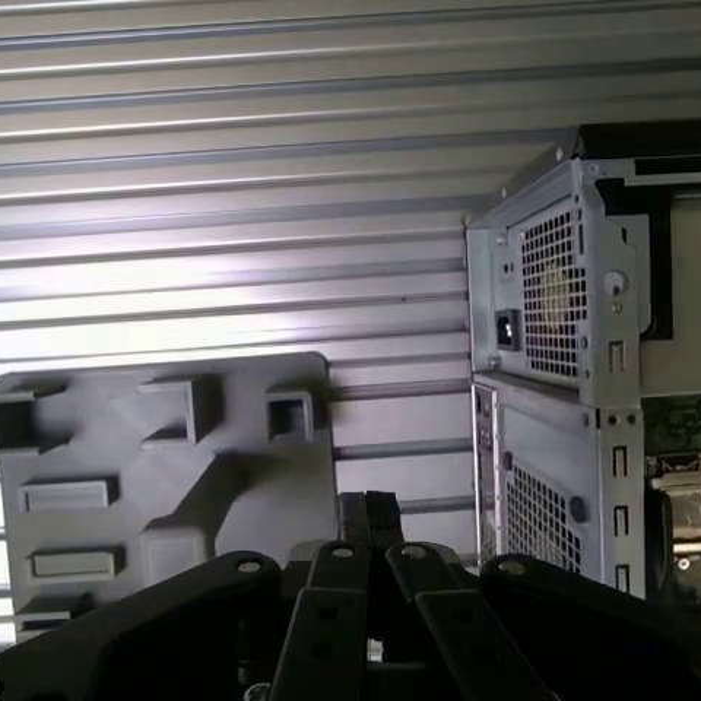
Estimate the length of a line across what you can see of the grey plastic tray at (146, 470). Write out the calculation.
Physical size ≈ 21.6 cm
Edges: (4, 506), (330, 444)
Apparent size = sqrt((330 - 4)^2 + (506 - 444)^2) = 332 px
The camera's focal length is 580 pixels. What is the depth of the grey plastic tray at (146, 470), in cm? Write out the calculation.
Distance from the camera = focal length * physical size / apparent size = 580 * 21.6 / 332 = 37.7 cm
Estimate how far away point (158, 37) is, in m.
0.363
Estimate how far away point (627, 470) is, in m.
0.208
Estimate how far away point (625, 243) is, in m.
0.205
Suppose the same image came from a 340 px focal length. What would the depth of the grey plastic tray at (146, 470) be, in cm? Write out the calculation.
Distance from the camera = focal length * physical size / apparent size = 340 * 21.6 / 332 = 22.1 cm
